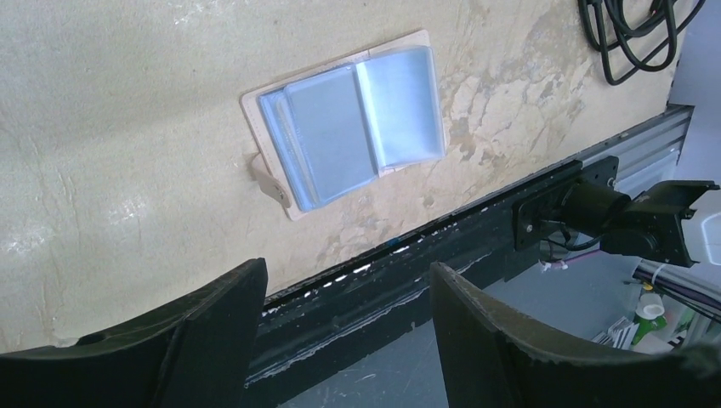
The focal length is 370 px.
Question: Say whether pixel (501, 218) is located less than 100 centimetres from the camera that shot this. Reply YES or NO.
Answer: YES

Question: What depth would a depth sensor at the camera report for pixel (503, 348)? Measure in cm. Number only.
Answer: 7

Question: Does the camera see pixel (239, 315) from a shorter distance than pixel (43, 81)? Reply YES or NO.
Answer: YES

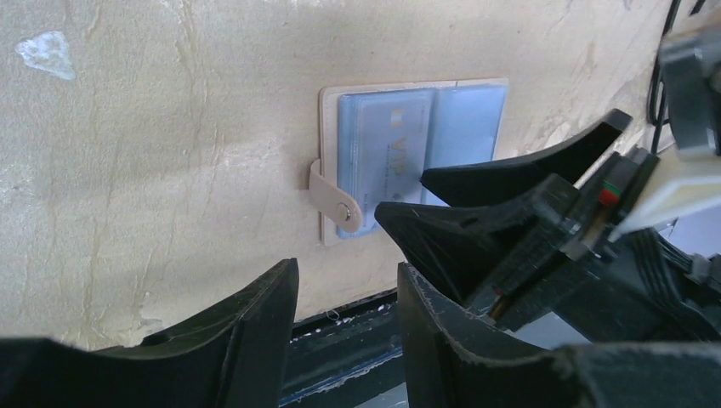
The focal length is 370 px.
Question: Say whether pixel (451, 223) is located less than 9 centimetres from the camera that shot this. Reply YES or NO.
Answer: NO

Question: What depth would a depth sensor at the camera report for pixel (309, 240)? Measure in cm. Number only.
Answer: 25

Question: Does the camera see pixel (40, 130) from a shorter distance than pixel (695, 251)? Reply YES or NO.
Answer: YES

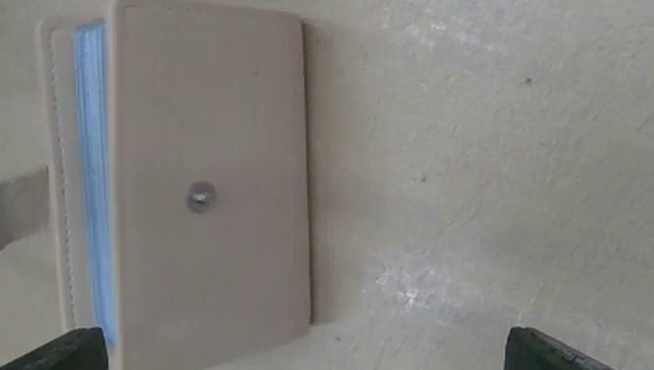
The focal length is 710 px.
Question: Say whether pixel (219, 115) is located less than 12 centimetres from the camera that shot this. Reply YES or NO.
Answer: NO

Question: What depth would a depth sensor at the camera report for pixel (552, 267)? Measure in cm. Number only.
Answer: 20

